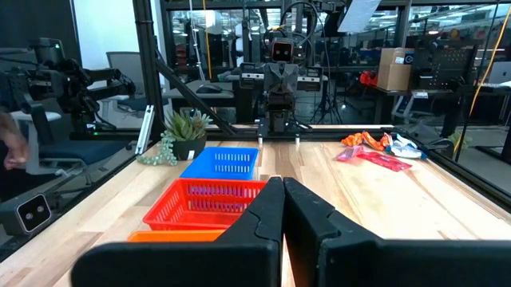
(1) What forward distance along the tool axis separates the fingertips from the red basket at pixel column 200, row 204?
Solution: 26.4 centimetres ahead.
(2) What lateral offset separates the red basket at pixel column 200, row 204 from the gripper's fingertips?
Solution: It comes to 11.0 centimetres to the left.
